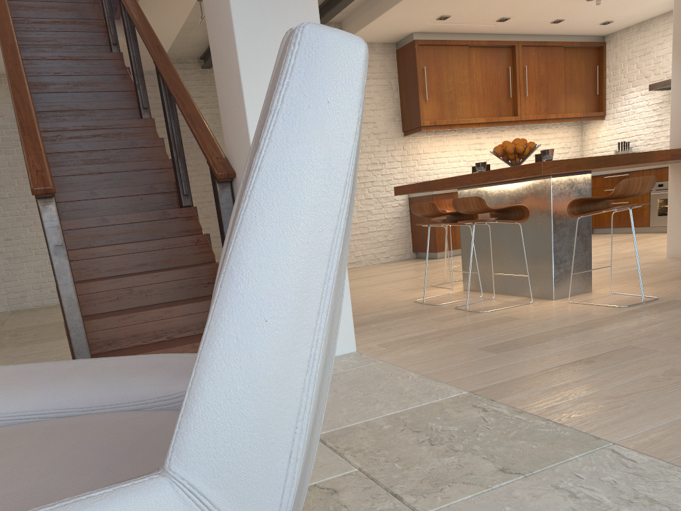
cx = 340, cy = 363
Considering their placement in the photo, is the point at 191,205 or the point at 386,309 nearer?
the point at 191,205

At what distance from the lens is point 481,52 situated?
25.4 feet

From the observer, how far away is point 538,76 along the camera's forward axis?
322 inches

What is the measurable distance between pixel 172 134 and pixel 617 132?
24.1 feet

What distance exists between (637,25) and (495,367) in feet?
26.1

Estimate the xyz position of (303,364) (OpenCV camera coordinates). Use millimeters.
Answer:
(-44, 1, 693)

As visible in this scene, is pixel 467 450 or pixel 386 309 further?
pixel 386 309

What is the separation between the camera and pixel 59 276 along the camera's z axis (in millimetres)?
2922

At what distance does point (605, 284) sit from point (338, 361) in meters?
2.53

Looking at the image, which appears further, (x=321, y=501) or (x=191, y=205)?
(x=191, y=205)

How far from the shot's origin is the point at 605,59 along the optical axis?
859cm

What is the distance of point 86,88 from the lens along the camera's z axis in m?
4.93

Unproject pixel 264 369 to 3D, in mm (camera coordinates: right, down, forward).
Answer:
(-87, 7, 663)

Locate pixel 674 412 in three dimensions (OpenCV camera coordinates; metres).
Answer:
(1.12, 0.16, 1.94)

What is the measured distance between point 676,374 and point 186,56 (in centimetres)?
785

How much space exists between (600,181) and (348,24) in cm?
419

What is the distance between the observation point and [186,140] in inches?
147

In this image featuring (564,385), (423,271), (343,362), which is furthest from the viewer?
(423,271)

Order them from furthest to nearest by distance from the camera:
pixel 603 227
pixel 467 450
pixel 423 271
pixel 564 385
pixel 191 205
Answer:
1. pixel 603 227
2. pixel 423 271
3. pixel 191 205
4. pixel 564 385
5. pixel 467 450

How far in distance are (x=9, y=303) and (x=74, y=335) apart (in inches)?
216

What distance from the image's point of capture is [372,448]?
6.36 ft

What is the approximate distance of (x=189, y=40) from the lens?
23.8ft

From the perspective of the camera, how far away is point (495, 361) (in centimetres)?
276
